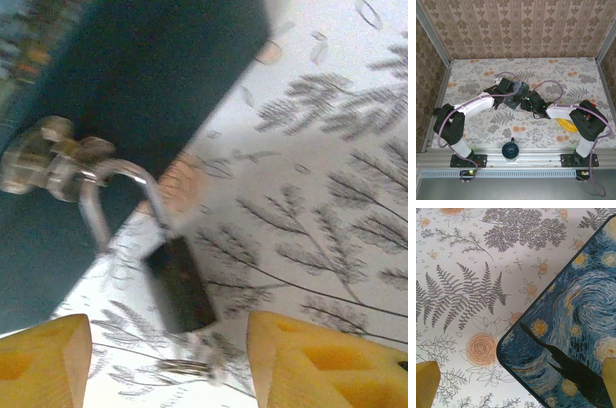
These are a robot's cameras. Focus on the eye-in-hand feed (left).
Query: In the left-right direction, how far is the small metal glint near x=188, y=367 from the fingers?
Result: Right 8 mm.
Query: Am I, at my fingertips, closer than 40 mm to the metal hasp near x=47, y=162?
A: Yes B: No
Result: B
Query: How far does the arm still need to advance before the fingertips are even with the small metal glint near x=188, y=367?
Result: 15 mm.
Query: I wonder which is closer to the gripper fingertips, the padlock near x=179, y=293 or the blue box near x=145, y=77.
A: the padlock B: the blue box
Result: A
Query: Am I supposed to move up or down in my camera frame to point at the small metal glint near x=188, y=367?
A: down B: up
Result: A
